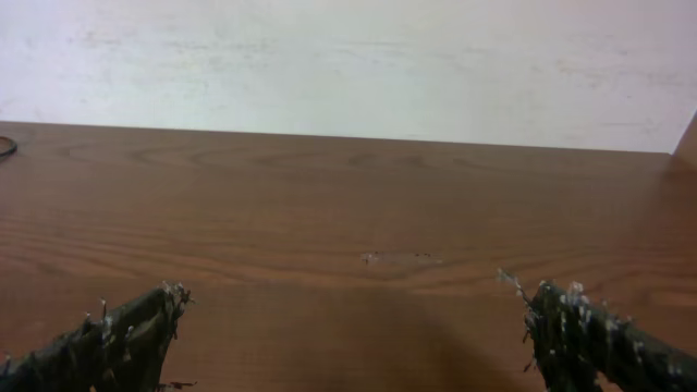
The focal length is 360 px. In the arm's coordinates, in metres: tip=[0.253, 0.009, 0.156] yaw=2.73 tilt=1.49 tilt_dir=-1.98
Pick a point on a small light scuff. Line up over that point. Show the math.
Small light scuff: at (396, 258)
Going straight down, the gripper lands: below the image
Offset right in the image ≈ 0.052 m
Offset up in the image ≈ 0.216 m
Image right, in the arm's axes = (cos(yaw), sin(yaw)) = (cos(2.73), sin(2.73)) = (-0.916, 0.400)
Image up, in the arm's axes = (-sin(yaw), cos(yaw)) = (-0.400, -0.916)
Move = offset right * image right + offset up * image up = 0.052 * (-0.916, 0.400) + 0.216 * (-0.400, -0.916) = (-0.134, -0.177) m
Target = tip + move = (0.253, 0.009) + (-0.134, -0.177) = (0.119, -0.168) m
Distance to move = sqrt((-0.134)^2 + (-0.177)^2) = 0.222 m
Lined up already (within 0.02 m)? 0.222 >= 0.02, so no
